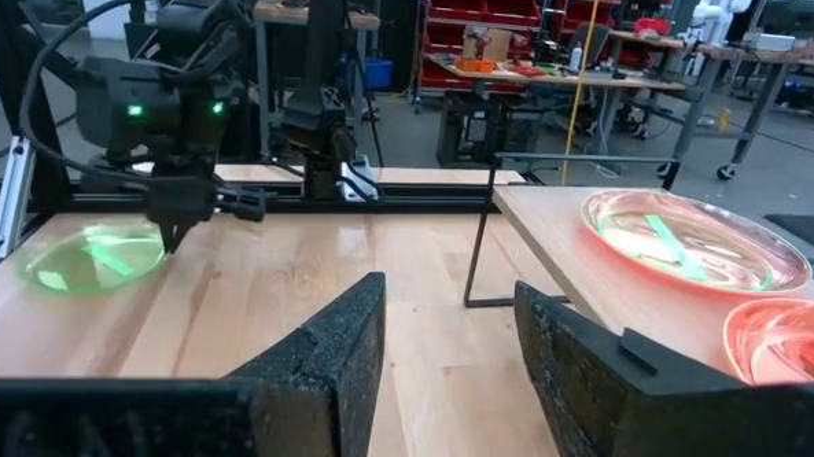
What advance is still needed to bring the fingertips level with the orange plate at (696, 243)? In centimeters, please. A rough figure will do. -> ~22 centimeters
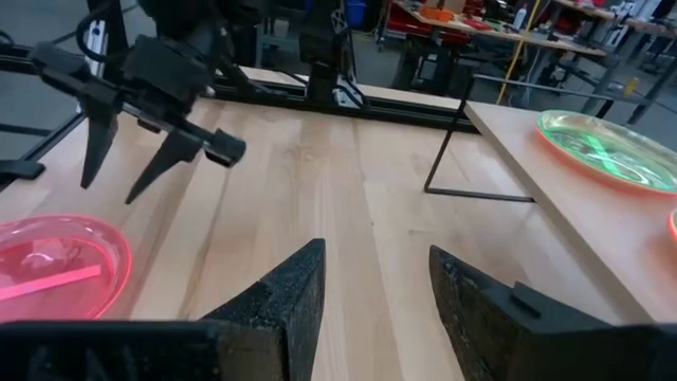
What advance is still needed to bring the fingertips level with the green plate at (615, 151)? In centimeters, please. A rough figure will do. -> ~25 centimeters
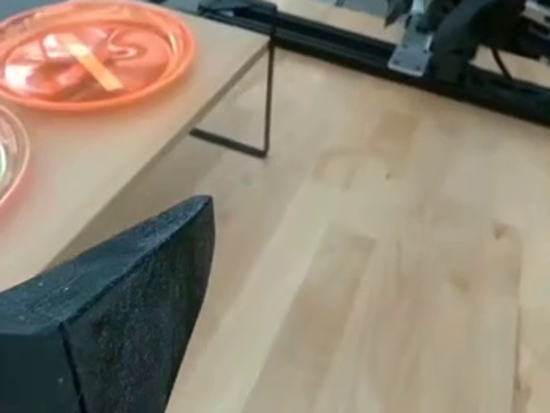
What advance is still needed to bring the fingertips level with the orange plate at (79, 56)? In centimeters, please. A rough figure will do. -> ~30 centimeters
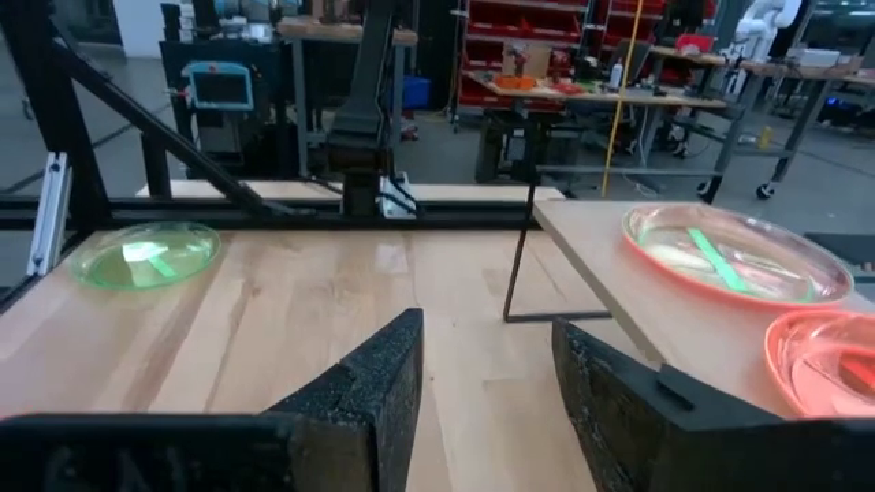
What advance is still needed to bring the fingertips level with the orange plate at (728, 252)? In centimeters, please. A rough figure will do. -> ~23 centimeters
